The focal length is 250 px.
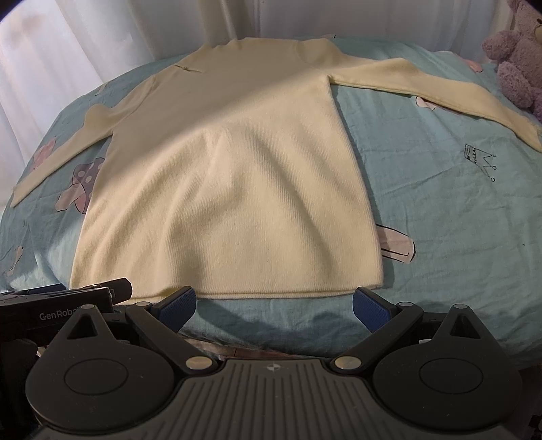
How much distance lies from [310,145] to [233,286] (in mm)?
161

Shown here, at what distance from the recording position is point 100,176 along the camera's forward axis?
29.8cm

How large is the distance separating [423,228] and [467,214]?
59mm

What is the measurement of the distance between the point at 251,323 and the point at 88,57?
81.8 cm

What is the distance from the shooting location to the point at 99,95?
497 millimetres

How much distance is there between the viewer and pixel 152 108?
36.5cm

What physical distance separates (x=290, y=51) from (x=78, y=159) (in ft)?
1.522

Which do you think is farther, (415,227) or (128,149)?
(128,149)

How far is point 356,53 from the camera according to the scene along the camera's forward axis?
0.390 m

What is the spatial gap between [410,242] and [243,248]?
14.4 cm

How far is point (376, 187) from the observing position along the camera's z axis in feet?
0.742

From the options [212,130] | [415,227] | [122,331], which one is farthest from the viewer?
[212,130]

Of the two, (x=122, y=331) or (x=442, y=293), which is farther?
(x=442, y=293)

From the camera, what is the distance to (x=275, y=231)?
0.210 metres

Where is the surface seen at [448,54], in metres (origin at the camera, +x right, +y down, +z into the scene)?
(0.398, -0.401, 0.360)

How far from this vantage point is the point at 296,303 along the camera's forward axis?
18.5cm

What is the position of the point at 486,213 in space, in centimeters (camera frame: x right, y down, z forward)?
(22.1, -1.9, 19.3)

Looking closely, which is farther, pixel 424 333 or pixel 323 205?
pixel 323 205

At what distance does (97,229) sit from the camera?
25.2 centimetres

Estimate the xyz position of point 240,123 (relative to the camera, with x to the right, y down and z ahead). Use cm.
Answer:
(-4.0, -13.1, 28.6)

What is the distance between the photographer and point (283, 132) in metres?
0.269

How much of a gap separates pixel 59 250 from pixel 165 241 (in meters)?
0.213

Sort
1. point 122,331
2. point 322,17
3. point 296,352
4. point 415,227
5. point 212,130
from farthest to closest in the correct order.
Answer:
point 322,17, point 212,130, point 415,227, point 296,352, point 122,331
